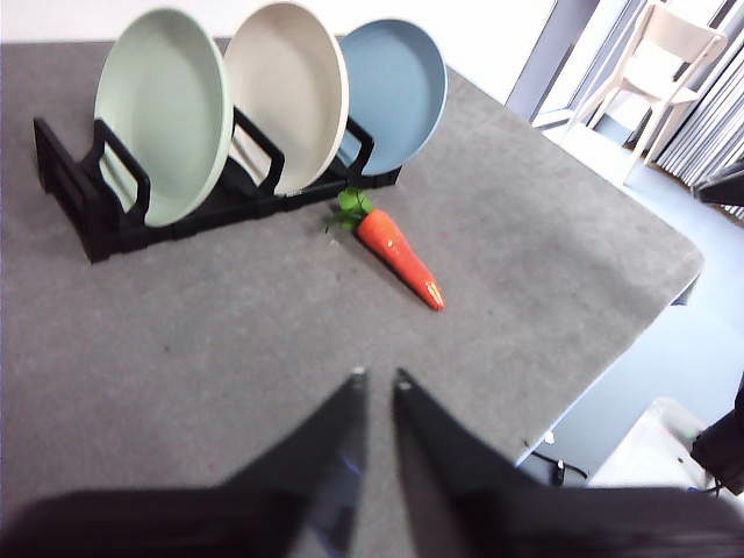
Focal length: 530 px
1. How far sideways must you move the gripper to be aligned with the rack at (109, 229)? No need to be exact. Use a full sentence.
The TCP must translate sideways to align with the rack at (109, 229), by 25cm left.
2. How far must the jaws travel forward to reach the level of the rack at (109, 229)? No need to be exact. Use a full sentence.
In the gripper's forward direction, the gap from the tips to the rack at (109, 229) measures 36cm.
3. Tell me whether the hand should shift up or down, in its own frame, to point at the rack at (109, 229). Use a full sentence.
In the end effector's frame, the vertical direction toward the rack at (109, 229) is down.
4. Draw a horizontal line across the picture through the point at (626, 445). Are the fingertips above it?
Yes.
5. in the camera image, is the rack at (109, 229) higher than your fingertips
Yes.
